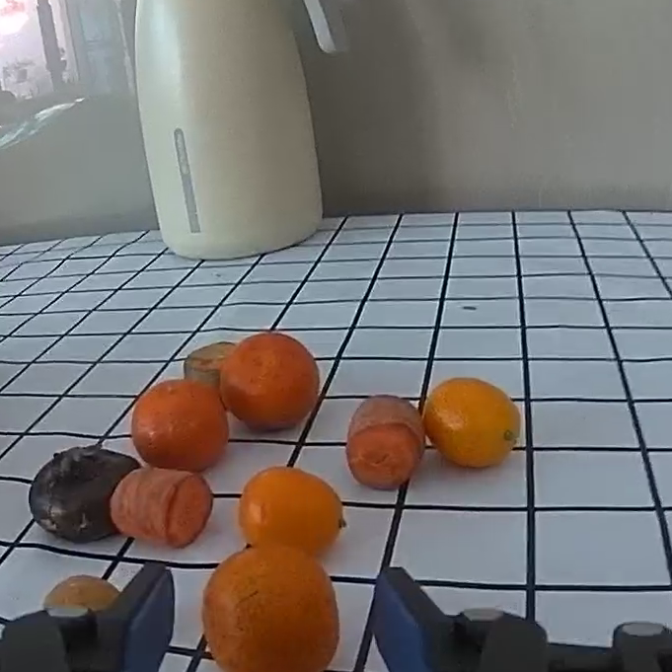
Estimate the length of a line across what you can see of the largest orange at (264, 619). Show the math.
True size ≈ 3.5 cm
Edges: (203, 628), (337, 609)
Size in pixels = √((337 − 203)² + (628 − 609)²) = 135 px
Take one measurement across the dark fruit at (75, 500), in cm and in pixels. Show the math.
True size ≈ 3.6 cm
Edges: (63, 537), (94, 446)
Size in pixels = √((94 − 63)² + (537 − 446)²) = 96 px
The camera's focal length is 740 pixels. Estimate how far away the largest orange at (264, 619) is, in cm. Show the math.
Distance = focal length × true size ÷ size in pixels = 740 × 3.5 ÷ 135 = 19.2 cm
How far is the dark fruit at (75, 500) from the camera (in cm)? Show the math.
Distance = focal length × true size ÷ size in pixels = 740 × 3.6 ÷ 96 = 27.8 cm
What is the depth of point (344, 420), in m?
0.321
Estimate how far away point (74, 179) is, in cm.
70.5
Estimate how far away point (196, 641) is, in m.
0.214
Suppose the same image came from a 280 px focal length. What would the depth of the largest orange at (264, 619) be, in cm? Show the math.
Distance = focal length × true size ÷ size in pixels = 280 × 3.5 ÷ 135 = 7.3 cm
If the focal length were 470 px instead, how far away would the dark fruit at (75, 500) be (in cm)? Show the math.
Distance = focal length × true size ÷ size in pixels = 470 × 3.6 ÷ 96 = 17.6 cm
